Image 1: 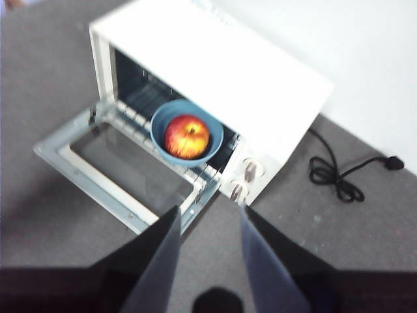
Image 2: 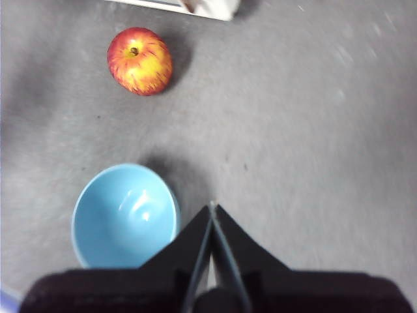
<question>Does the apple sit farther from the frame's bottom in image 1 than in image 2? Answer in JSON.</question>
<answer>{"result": "no"}</answer>
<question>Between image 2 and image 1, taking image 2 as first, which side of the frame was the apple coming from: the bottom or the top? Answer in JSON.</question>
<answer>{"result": "the top"}</answer>
